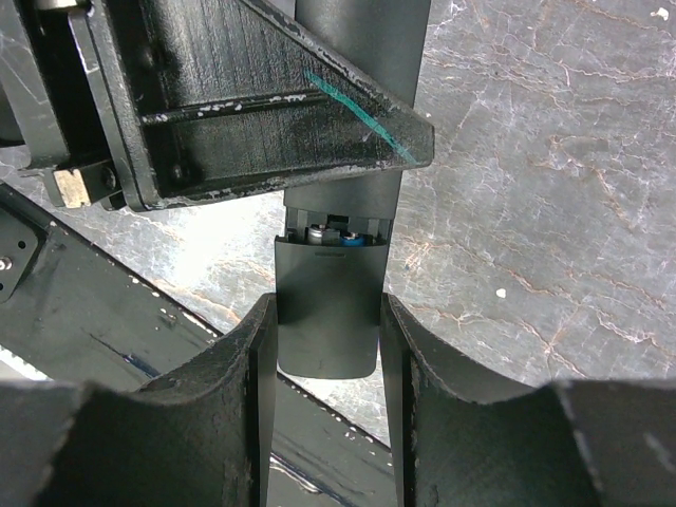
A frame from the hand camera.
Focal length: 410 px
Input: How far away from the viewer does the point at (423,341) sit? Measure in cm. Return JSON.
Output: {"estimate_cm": 10.0}
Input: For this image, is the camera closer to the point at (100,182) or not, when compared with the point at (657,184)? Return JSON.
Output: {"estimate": true}
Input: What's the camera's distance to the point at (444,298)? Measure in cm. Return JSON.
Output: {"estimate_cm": 30.1}
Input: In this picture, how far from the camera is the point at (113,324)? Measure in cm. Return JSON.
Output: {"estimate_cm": 32.3}
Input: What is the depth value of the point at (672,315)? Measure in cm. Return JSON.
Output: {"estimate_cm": 29.1}
